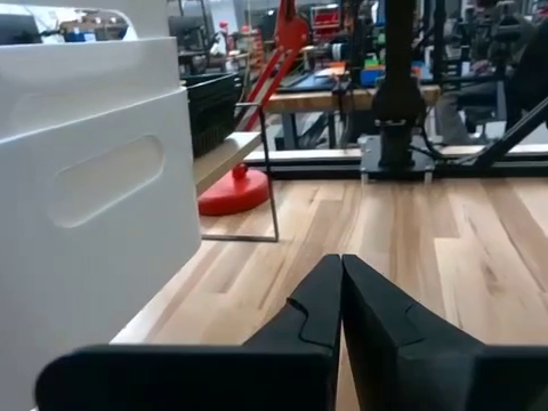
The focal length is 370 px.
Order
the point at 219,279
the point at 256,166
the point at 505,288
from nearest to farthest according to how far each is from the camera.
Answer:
the point at 505,288
the point at 219,279
the point at 256,166

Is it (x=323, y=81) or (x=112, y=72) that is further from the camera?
(x=323, y=81)

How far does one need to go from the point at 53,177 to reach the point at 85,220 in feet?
0.067

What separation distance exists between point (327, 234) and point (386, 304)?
1.396 ft

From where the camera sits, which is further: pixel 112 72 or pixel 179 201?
pixel 179 201

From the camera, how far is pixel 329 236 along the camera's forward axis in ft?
1.593

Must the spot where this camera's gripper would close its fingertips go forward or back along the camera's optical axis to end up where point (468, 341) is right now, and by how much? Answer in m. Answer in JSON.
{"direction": "back", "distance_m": 0.051}

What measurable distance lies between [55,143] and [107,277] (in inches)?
2.29

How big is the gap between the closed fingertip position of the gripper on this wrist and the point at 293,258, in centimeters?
34.8

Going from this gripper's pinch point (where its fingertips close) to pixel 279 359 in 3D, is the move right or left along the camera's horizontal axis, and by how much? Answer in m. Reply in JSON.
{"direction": "left", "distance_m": 0.021}

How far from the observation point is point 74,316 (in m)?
0.146

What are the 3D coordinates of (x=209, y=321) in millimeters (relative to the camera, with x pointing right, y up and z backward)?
(-63, -115, -373)

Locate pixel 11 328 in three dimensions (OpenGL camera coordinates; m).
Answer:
(-0.084, -0.040, -0.127)

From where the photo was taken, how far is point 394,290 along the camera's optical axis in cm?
7.8

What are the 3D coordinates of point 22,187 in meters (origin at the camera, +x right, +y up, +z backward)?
(-0.078, 0.005, -0.122)

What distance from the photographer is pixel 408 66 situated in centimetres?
54.5

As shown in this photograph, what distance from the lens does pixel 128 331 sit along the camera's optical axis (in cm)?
38.1

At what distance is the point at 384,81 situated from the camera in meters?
0.566

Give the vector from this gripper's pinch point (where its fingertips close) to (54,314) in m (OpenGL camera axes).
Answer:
(-0.099, -0.019, -0.030)

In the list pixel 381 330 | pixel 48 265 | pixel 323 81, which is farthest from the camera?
pixel 323 81

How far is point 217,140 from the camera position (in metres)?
0.397

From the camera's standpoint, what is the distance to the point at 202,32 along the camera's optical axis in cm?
478.1

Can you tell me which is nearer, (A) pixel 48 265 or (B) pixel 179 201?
(A) pixel 48 265

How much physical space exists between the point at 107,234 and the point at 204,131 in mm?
234

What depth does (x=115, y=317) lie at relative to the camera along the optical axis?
16.6 cm

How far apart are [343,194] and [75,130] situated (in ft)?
1.640

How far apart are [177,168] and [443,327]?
17.0cm
